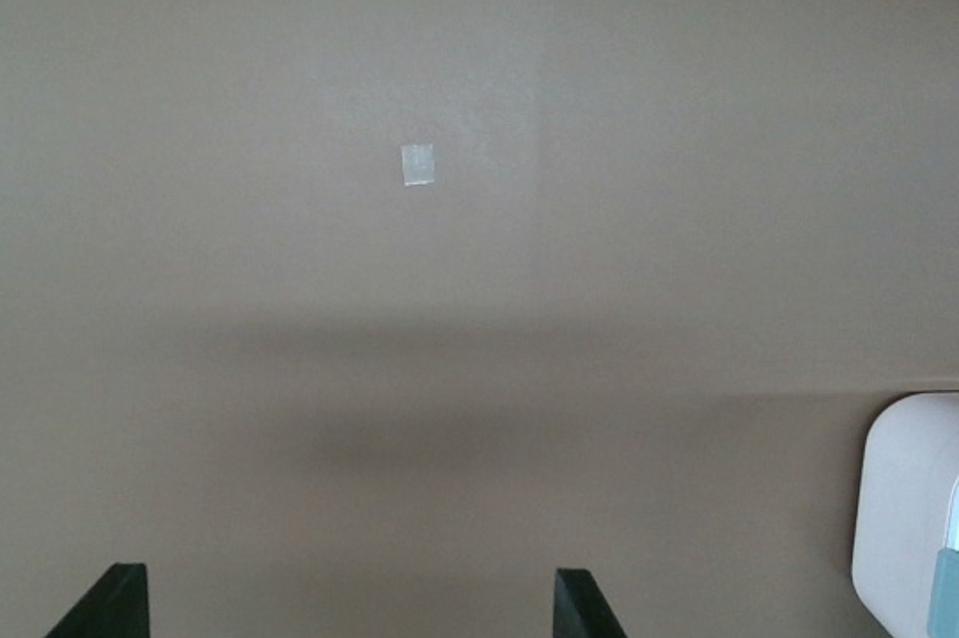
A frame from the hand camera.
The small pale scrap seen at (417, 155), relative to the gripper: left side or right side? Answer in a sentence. The small pale scrap seen at (417, 155) lies to the gripper's right.
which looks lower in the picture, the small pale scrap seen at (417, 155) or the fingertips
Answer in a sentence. The fingertips are lower in the picture.
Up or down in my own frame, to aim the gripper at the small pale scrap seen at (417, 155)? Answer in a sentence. For pointing at the small pale scrap seen at (417, 155), the required vertical shift in gripper coordinates is up.
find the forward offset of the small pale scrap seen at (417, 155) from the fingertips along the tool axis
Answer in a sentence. Along where the gripper points, the separation between its tips and the small pale scrap seen at (417, 155) is 38.2 centimeters.
